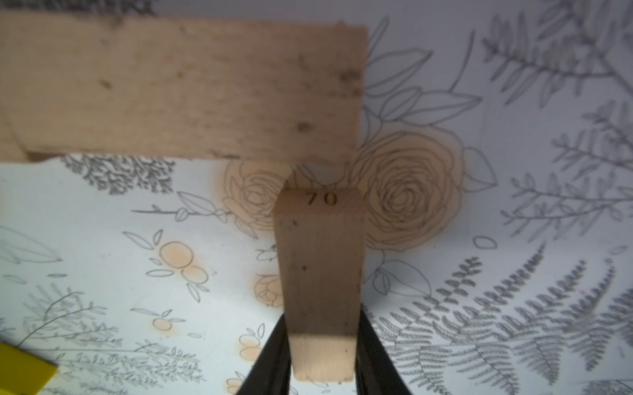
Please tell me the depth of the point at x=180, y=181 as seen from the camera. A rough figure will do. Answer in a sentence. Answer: It's about 7 centimeters away.
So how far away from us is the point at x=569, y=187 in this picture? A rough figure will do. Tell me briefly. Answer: Around 7 centimeters.
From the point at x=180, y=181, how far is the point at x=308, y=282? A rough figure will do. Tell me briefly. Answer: Estimated: 5 centimeters.
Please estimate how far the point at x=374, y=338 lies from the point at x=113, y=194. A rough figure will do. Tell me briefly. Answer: 10 centimeters or so.
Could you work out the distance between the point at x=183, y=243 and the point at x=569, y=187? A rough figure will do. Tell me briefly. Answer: 13 centimeters
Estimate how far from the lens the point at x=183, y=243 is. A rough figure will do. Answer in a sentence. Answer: It's 8 centimeters away.
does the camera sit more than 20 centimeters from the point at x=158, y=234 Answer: no
